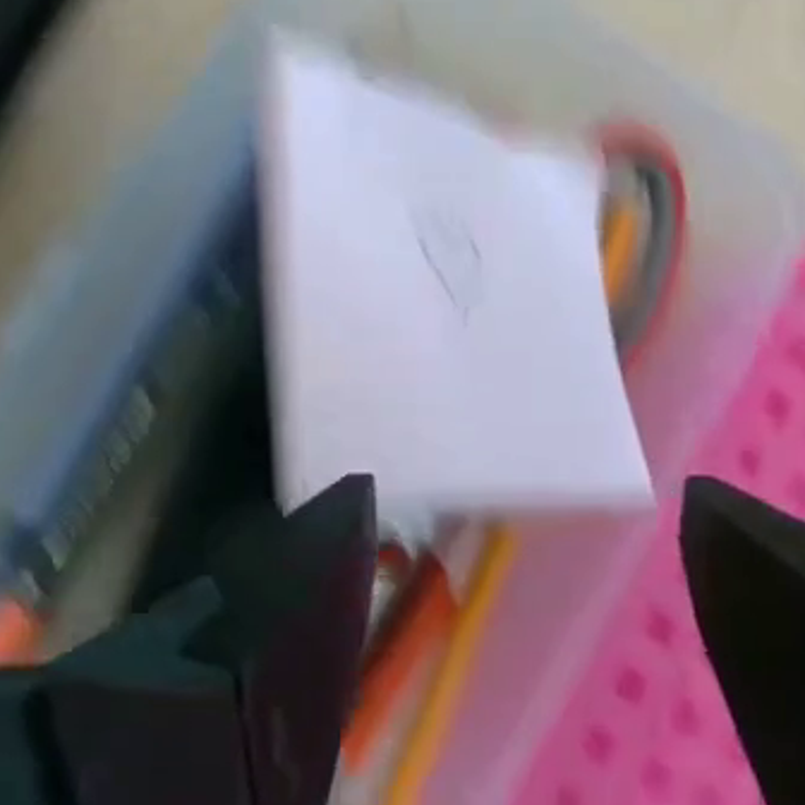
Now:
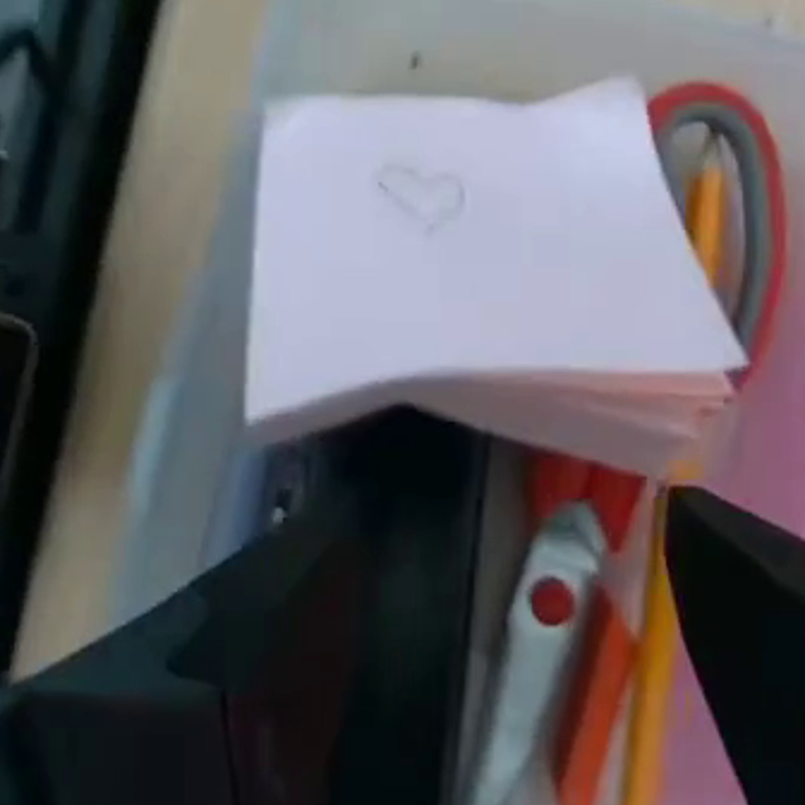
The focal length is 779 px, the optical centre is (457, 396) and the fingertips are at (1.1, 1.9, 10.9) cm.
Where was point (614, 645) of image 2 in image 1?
[437, 604]
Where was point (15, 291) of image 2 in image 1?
out of view
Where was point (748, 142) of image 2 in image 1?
[666, 194]
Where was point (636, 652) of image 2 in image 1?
[454, 612]
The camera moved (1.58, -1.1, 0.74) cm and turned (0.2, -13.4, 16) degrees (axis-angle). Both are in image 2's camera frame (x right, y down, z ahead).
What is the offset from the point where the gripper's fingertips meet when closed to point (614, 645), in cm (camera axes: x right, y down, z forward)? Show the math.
Match in image 1: (437, 604)
Lens distortion: small
With the camera's turn undone = (437, 604) rotated by (-0.2, 13.4, -16) degrees = (680, 585)
Parallax in x = 680 − 614 = 66 px
Pixels from centre = 680 − 457 = 223 px
Depth = (focal length × move right − pixels from centre × move ahead) / parallax = (779 × 1.58 − 223 × 0.74) / 66 = (1230.82 − 165.02) / 66 = 1065.8 / 66 = 16.1 cm
Right of the camera = (x − centre x) × depth / focal length = (614 − 457) × 16.1 / 779 = 3.2 cm
Down from the camera = (y − centre y) × depth / focal length = (645 − 396) × 16.1 / 779 = 5.1 cm
From the fingertips = (right, down, depth) − fingertips = (3.2, 5.1, 16.1) − (1.1, 1.9, 10.9) = (2.1, 3.2, 5.2) cm
Is that point where the fingertips would close? no
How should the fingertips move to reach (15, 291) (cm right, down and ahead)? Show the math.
Match in image 1: out of view, so can't triangulate
Depth ≈ 18.1 cm
Right of the camera = (x − centre x) × depth / focal length = (15 − 457) × 18.1 / 779 = -10.3 cm
Down from the camera = (y − centre y) × depth / focal length = (291 − 396) × 18.1 / 779 = -2.4 cm
From the fingertips = (right, down, depth) − fingertips = (-10.3, -2.4, 18.1) − (1.1, 1.9, 10.9) = (-11.4, -4.3, 7.2) cm
Is that point where the fingertips would close? no
